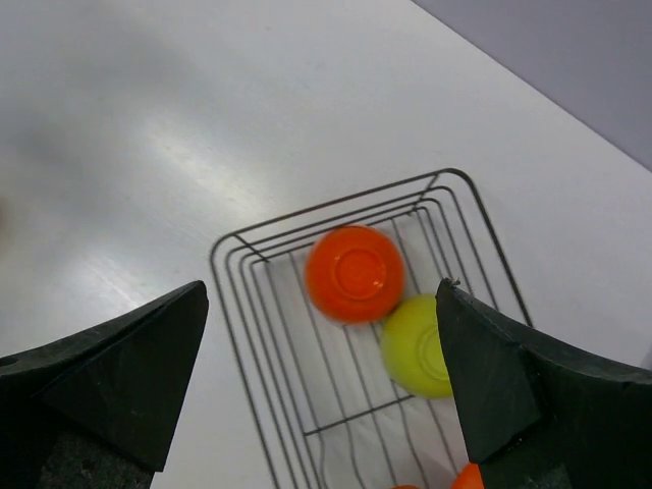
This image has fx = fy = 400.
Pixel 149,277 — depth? 454 mm
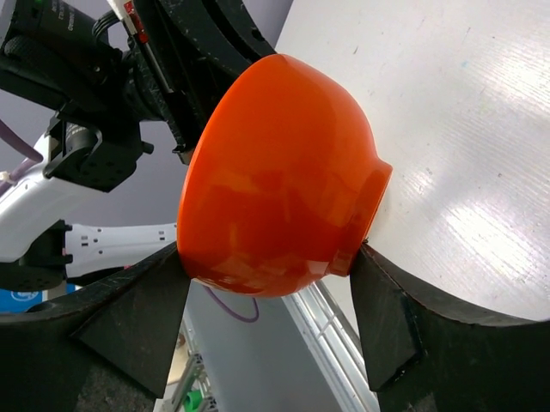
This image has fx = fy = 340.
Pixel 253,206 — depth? 113 mm
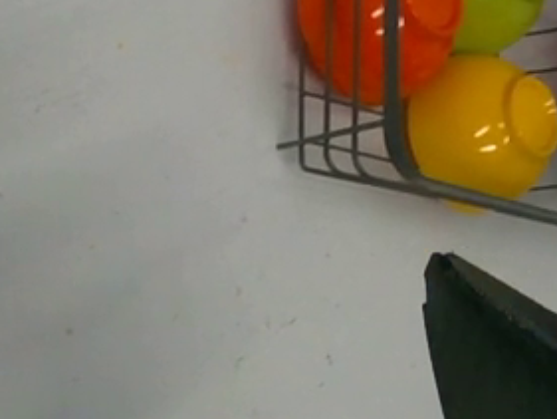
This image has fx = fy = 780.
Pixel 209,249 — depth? 436 mm
